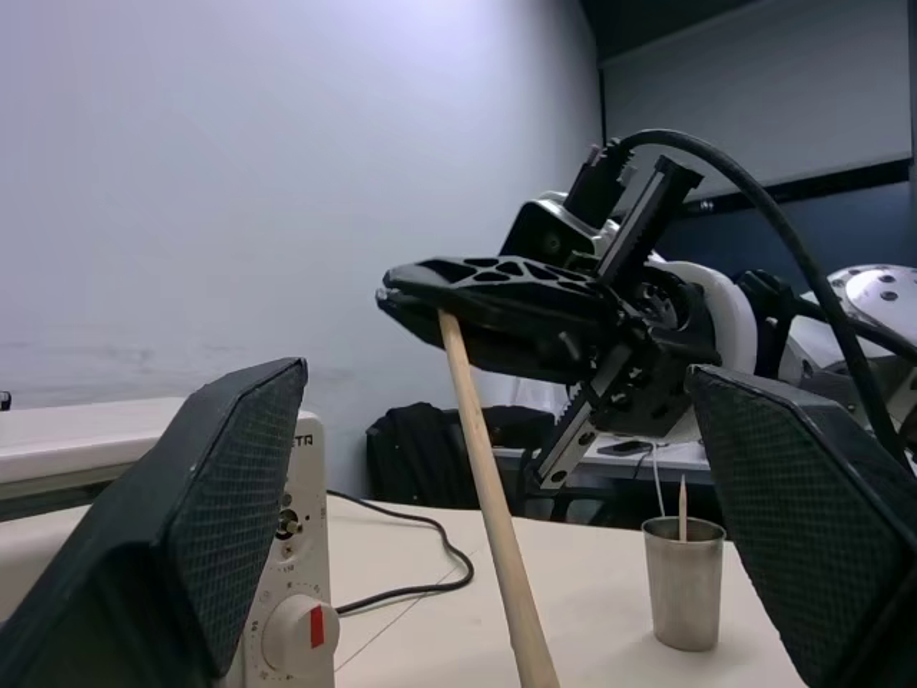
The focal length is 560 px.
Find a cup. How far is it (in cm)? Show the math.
Position in the image: (682, 585)
Edge pixels: (683, 542), (683, 650)
Size in pixels = 650 - 542 = 108 px
True size: about 8.1 cm
Distance = focal length * true size / size in pixels = 560 * 8.1 / 108 = 42.0 cm
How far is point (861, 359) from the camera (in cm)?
16.9
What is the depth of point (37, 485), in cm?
19.6
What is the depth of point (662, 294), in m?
0.208
